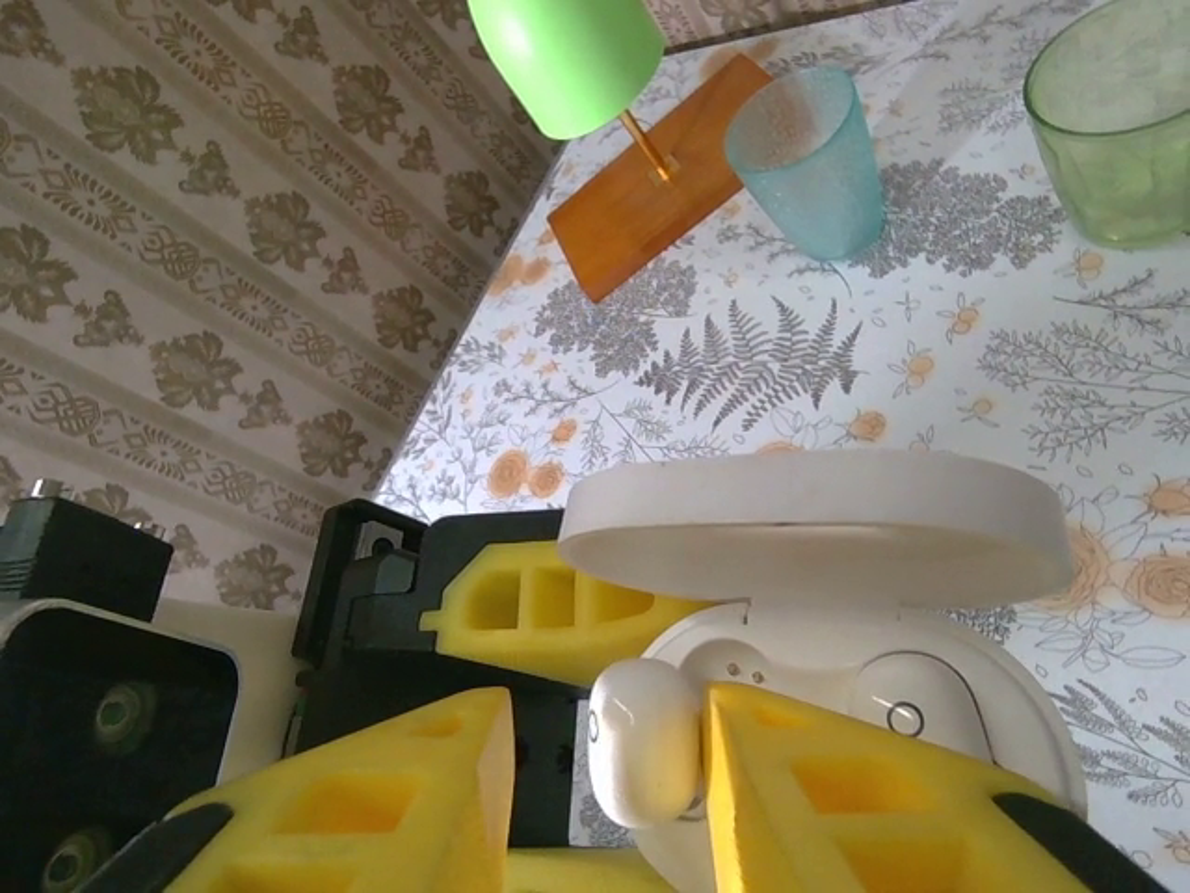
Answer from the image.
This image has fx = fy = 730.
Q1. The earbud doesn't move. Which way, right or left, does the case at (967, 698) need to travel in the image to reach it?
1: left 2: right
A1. 1: left

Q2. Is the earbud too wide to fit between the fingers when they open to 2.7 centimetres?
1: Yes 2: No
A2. 2: No

